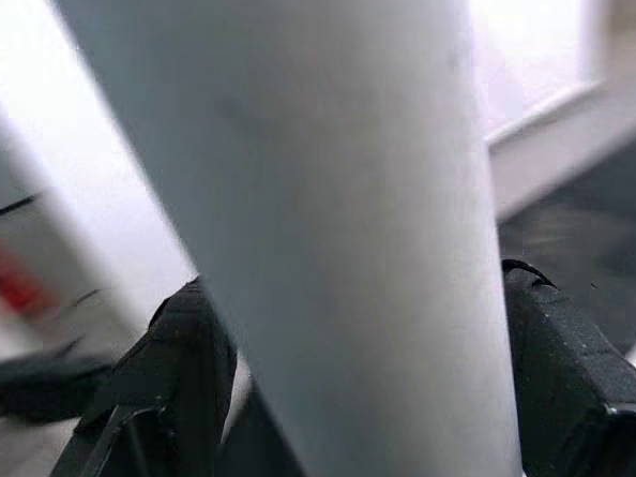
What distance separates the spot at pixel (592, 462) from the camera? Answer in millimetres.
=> 59 millimetres
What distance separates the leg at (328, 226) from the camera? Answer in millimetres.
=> 48 millimetres
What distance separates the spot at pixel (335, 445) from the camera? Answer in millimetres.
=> 61 millimetres
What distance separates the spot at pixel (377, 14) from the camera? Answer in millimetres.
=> 42 millimetres
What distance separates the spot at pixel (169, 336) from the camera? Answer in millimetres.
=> 69 millimetres
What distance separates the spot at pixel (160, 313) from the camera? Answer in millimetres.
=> 85 millimetres
